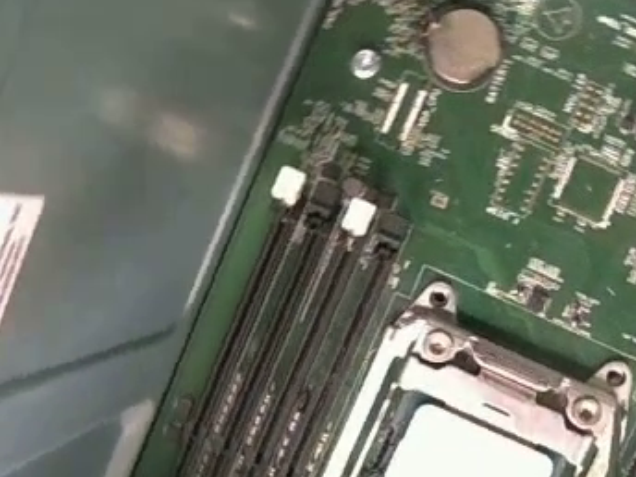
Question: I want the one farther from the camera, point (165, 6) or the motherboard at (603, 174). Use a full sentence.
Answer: From the camera's viewpoint, the farther of point (165, 6) and the motherboard at (603, 174) is the motherboard at (603, 174).

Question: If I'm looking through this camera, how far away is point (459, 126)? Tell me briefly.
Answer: The depth of point (459, 126) is 8.3 inches.

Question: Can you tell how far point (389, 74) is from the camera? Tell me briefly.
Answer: The z-distance from the camera to point (389, 74) is 8.4 inches.

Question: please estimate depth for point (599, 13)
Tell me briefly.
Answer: Point (599, 13) is at a depth of 8.1 inches.

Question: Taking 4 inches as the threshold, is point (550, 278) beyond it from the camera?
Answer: yes

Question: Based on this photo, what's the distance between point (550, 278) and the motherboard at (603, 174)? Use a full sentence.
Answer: A string stretched from point (550, 278) to the motherboard at (603, 174) would measure 1.3 inches.

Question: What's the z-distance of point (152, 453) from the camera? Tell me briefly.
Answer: Point (152, 453) sits 8.9 inches from the camera.

